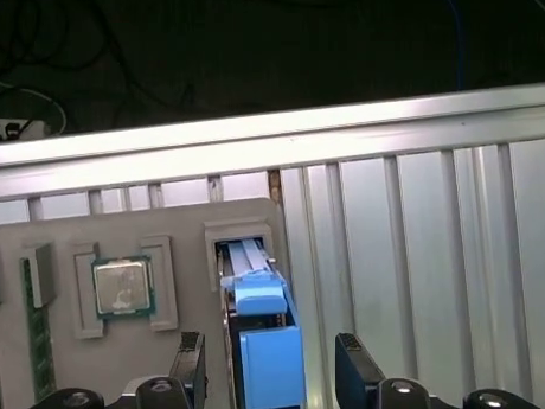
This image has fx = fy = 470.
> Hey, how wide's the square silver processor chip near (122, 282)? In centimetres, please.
3.3 centimetres
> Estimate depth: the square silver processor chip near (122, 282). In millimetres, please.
290 millimetres
